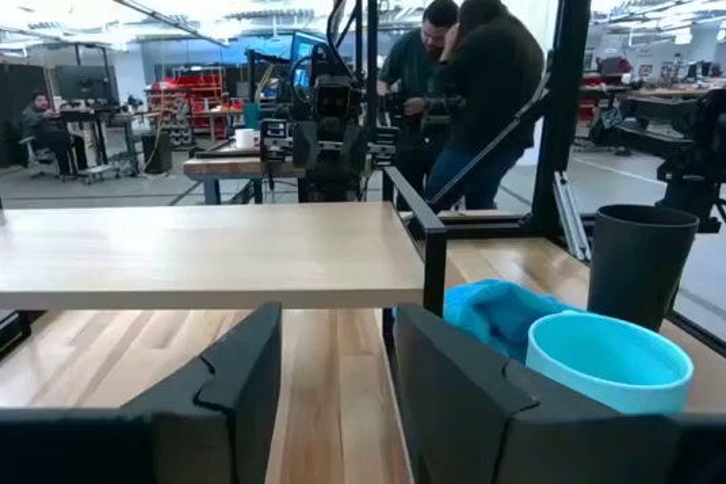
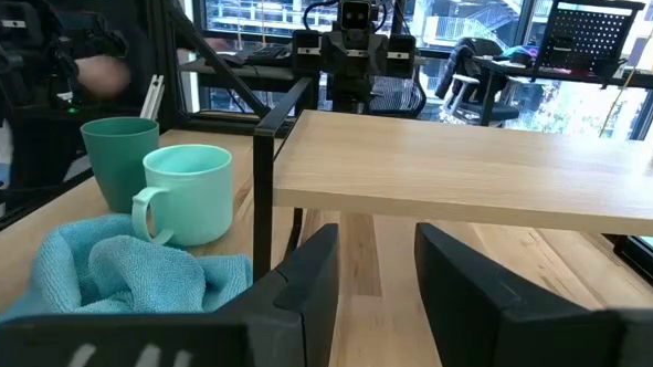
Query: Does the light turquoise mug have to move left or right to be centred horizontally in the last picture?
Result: Right
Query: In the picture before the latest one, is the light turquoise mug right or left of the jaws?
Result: Right
